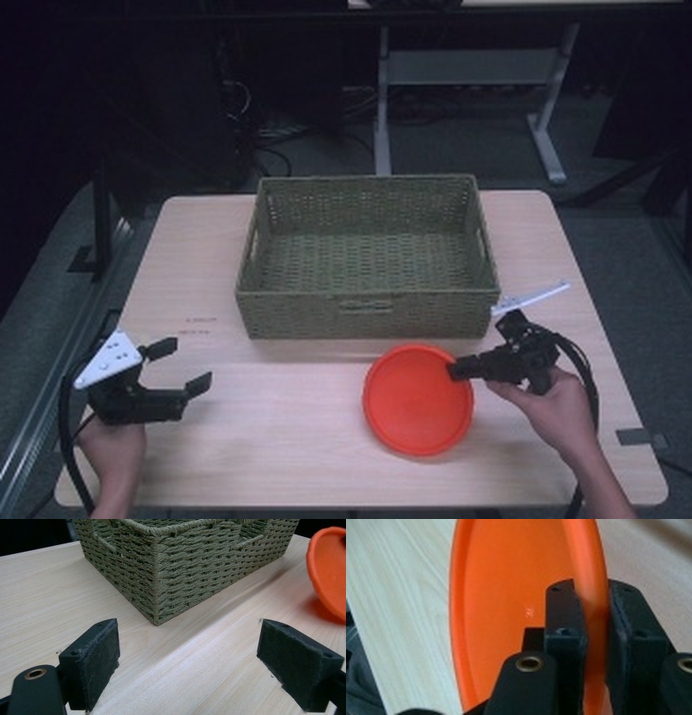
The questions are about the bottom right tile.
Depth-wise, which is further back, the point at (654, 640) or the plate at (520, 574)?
The plate at (520, 574).

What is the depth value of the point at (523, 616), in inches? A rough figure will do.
Its depth is about 7 in.

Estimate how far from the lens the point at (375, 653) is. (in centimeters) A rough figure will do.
The point at (375, 653) sits about 28 cm away.

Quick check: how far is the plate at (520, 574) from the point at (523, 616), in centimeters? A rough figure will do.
Roughly 2 cm in a straight line.

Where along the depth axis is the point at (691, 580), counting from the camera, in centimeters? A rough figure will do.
I'd say 17 cm.

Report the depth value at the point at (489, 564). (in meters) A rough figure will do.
0.19 m.

